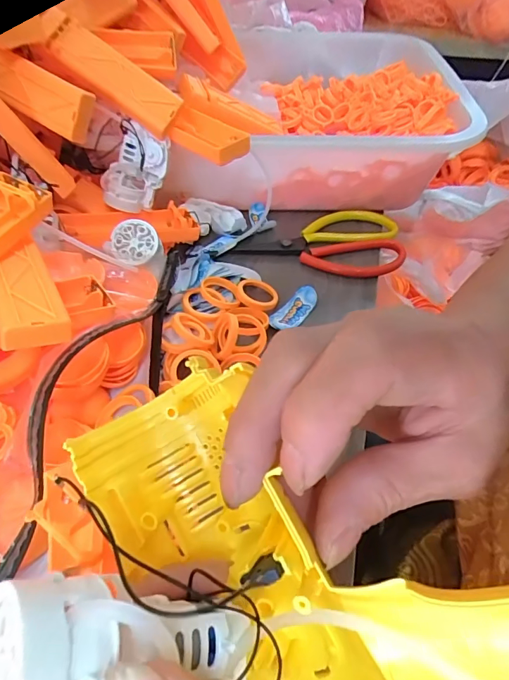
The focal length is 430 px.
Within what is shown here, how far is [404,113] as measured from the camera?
426mm

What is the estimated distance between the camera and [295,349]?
0.372ft

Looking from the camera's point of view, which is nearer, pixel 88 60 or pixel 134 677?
pixel 134 677

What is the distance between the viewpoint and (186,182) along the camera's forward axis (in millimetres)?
404

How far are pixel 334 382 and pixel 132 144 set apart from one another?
300 mm

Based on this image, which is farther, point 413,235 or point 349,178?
point 413,235

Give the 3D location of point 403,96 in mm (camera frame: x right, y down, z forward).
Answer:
(149, -244, 434)

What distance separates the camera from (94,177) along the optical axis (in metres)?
0.37

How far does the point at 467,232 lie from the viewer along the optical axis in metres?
0.71

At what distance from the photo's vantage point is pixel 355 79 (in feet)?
1.52

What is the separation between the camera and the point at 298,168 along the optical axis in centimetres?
38.7

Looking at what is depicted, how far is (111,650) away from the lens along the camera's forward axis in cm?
8.9

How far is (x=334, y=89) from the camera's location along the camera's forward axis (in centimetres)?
46.0

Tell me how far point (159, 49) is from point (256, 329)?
235 millimetres

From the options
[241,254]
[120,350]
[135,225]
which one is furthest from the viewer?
[241,254]

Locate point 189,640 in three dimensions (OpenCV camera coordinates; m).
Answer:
(-0.016, 0.074, 0.107)

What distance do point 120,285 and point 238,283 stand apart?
4.04 inches

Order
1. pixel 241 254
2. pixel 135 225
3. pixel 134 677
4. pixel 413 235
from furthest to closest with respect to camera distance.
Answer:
pixel 413 235 → pixel 241 254 → pixel 135 225 → pixel 134 677

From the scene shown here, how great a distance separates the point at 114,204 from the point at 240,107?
14.4 cm

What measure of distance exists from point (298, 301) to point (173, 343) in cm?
10.8

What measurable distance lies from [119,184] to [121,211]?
2.2 cm

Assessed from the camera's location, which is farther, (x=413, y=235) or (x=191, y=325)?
(x=413, y=235)

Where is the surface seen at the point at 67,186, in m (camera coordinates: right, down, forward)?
(-0.132, -0.108, 0.304)
